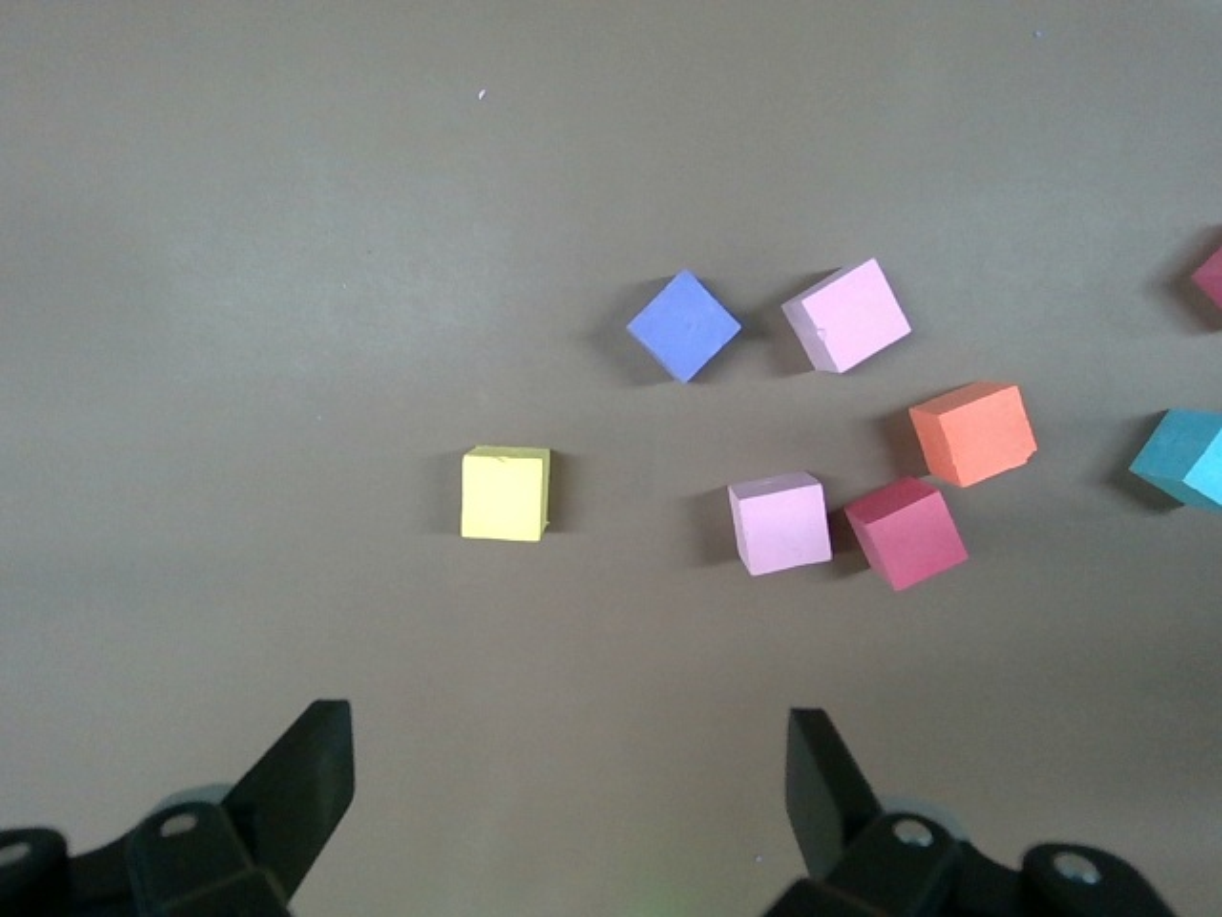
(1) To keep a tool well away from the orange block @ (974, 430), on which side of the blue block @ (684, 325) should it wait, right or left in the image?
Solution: left
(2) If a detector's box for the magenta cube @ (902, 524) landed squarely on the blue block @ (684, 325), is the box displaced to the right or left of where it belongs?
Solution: left
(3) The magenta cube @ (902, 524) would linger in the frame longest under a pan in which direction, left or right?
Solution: right
